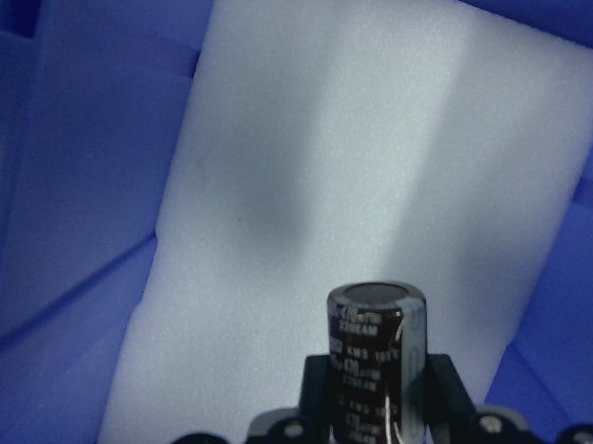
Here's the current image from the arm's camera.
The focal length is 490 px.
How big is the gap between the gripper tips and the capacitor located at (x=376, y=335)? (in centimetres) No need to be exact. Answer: 4 centimetres
